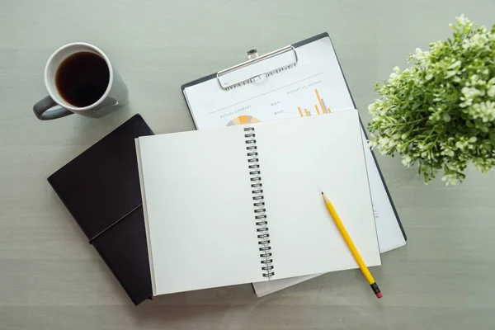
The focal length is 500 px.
Could you check if the point at (94, 13) is closer to the camera than 0.54m? -> nope
Determine whether the open notebook at (255, 202) is positioned at a distance of less than 0.5m from the camera. -> nope
depth from camera for the clipboard -> roughly 0.774m
I'm checking: the yellow pencil further than 2m from the camera? -> nope
What distance is the black leather notebook at (110, 204) from the camera at? -> roughly 0.758m
How far back from the lens is the white coffee cup? -> roughly 0.679m
Let me know the depth of the blank white page at (302, 187). -> roughly 0.720m
